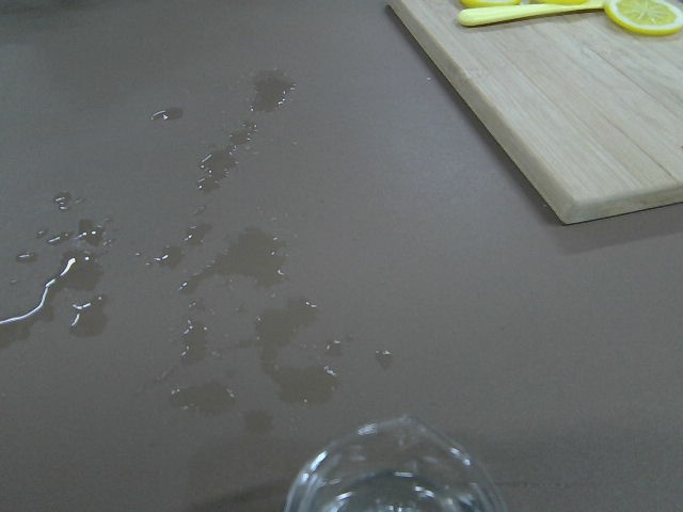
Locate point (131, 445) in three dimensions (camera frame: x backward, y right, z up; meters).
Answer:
(-0.193, -0.083, -0.075)

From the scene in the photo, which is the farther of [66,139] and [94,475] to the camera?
[66,139]

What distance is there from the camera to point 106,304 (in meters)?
0.241

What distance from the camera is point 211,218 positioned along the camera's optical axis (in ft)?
0.921

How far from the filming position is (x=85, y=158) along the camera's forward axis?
322 mm

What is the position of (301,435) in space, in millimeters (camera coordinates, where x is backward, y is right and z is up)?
(-195, -16, -72)

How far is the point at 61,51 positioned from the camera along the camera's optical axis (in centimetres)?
43.1

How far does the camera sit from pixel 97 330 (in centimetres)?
23.0

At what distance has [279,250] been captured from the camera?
0.862ft

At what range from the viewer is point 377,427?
0.642ft

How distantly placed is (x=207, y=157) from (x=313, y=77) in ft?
0.398

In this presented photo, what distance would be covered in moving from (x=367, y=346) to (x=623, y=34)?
347 mm

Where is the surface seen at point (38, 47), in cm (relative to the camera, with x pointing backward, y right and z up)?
(-43.6, -27.0, 18.4)

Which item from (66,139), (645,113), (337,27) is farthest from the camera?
(337,27)

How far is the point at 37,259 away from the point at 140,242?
5.3 centimetres

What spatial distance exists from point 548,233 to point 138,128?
27.6 centimetres

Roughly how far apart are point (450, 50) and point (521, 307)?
0.232 metres

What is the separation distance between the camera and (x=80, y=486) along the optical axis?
0.599 feet

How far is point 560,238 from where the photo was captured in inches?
10.42

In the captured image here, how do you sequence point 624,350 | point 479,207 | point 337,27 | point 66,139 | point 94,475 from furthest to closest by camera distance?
point 337,27 > point 66,139 > point 479,207 > point 624,350 > point 94,475

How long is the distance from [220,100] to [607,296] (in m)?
0.288

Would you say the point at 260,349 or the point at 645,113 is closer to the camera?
the point at 260,349

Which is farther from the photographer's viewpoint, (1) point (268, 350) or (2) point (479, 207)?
(2) point (479, 207)
